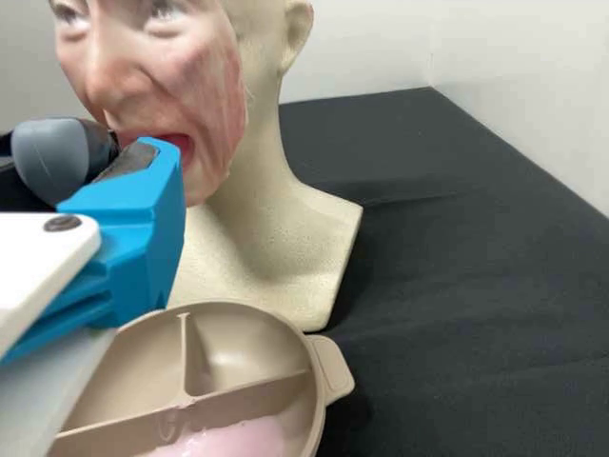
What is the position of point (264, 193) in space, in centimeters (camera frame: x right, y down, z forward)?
(-3.9, -2.4, 33.9)

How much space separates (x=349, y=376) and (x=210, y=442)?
97mm

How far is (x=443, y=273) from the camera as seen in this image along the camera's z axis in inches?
15.04

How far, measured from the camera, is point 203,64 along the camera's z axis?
0.748 ft

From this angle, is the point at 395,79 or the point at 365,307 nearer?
the point at 365,307

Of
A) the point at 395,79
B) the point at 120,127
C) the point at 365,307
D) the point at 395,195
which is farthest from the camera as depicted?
the point at 395,79

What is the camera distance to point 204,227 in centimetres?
35.9

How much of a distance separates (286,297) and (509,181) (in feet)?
1.096

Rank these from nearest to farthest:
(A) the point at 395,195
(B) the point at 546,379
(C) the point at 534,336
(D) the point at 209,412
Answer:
1. (D) the point at 209,412
2. (B) the point at 546,379
3. (C) the point at 534,336
4. (A) the point at 395,195

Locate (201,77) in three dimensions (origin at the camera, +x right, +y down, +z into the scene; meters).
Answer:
(-0.062, -0.082, 0.231)

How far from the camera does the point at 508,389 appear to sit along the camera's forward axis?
10.96 inches

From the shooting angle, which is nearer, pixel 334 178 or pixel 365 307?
pixel 365 307

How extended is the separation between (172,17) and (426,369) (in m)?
0.278

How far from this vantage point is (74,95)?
89.5 centimetres

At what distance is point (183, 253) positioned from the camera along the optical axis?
370mm

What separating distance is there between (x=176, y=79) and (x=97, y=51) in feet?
0.133

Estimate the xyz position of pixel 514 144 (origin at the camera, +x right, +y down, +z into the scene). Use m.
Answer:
(0.289, -0.111, 0.587)

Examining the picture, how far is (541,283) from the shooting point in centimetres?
35.8

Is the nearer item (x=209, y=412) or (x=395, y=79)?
(x=209, y=412)

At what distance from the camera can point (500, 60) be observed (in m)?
0.607

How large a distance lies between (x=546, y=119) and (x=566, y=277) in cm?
24.2

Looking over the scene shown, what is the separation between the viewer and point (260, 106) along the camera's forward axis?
29.8cm

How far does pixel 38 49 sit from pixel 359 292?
865 mm
